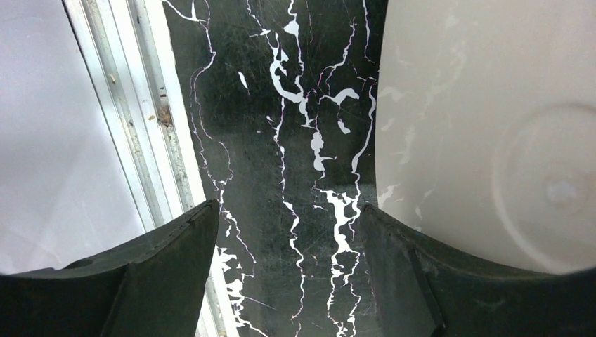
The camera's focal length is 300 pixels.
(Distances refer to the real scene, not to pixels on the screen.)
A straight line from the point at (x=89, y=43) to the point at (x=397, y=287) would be 9.1 inches long.
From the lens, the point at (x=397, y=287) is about 3.8 inches away.
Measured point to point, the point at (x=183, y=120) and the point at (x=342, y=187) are 4.6 inches apart.
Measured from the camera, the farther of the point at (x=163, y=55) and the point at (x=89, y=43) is the point at (x=89, y=43).
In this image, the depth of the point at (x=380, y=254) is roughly 4.5 inches.
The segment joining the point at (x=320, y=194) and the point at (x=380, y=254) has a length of 4.2 inches.
